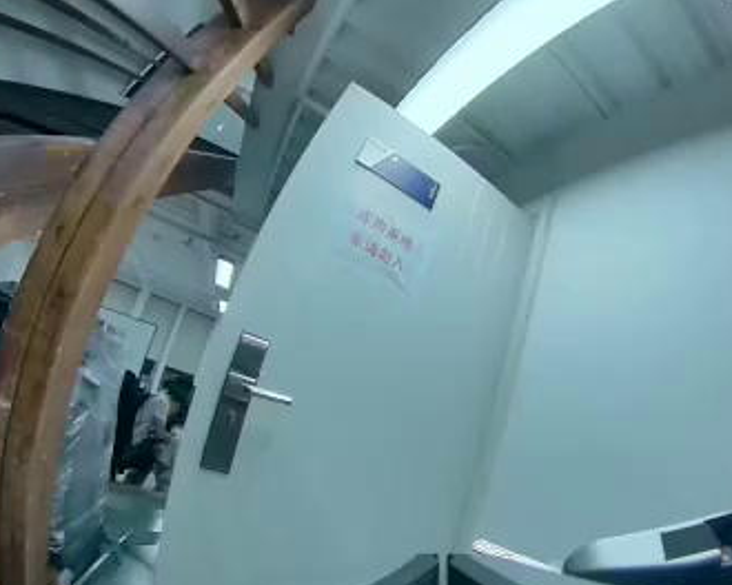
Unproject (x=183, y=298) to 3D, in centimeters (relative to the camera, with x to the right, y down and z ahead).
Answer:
(-286.4, -1.4, 523.3)

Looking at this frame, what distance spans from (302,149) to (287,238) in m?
1.814

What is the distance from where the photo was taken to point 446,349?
1051mm

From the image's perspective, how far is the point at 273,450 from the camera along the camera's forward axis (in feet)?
2.607

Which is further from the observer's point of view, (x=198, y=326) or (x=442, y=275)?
(x=198, y=326)

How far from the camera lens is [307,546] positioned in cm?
74.9

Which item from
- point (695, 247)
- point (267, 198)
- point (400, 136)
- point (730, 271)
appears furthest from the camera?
point (267, 198)

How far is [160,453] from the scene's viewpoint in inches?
109.35

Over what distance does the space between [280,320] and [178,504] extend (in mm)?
524

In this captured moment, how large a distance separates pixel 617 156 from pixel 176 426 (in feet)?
13.123

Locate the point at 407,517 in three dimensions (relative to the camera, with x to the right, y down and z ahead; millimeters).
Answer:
(103, 683, 866)

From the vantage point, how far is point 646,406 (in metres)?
0.628

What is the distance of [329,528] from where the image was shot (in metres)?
0.784

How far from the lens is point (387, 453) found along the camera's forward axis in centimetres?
89.7

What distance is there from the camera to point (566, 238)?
1152 millimetres

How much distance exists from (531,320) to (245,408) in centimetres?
96.9

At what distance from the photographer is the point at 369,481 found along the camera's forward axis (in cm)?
85.8

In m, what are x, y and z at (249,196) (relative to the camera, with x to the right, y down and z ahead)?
(-0.919, -0.776, 2.746)

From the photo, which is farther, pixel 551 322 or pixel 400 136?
pixel 400 136

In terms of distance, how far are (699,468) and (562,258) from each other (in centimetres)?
85.4

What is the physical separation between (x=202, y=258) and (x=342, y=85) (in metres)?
3.287

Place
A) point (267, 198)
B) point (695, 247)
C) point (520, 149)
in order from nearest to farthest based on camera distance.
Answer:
point (695, 247), point (520, 149), point (267, 198)

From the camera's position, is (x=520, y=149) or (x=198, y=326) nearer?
(x=520, y=149)
